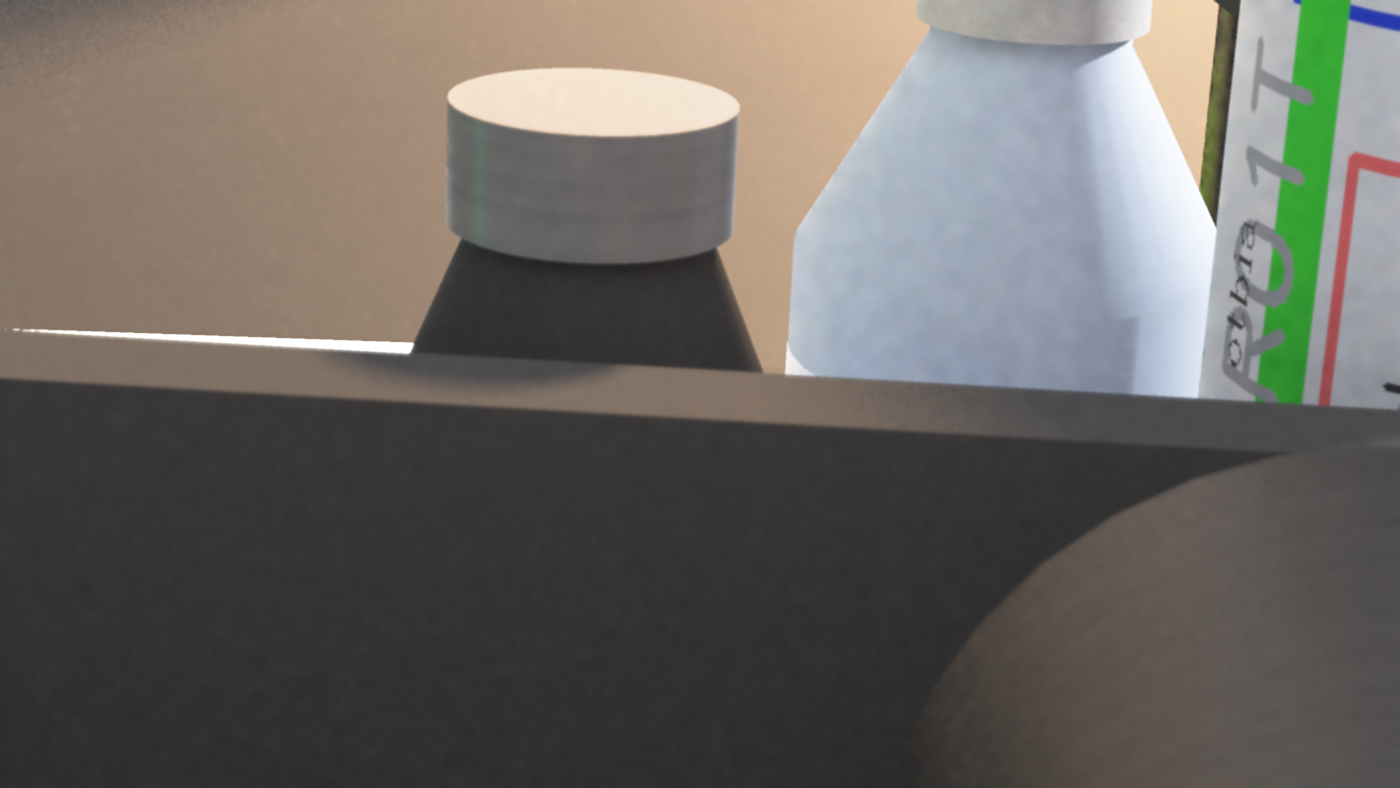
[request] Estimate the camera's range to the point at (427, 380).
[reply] ~25.2 cm
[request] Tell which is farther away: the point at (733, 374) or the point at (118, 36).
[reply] the point at (118, 36)
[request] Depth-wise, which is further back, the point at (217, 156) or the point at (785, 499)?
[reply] the point at (217, 156)
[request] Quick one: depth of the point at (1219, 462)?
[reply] ~24.5 cm
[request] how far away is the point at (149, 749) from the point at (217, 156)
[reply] ~55.4 cm
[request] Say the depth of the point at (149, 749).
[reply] ~25.8 cm
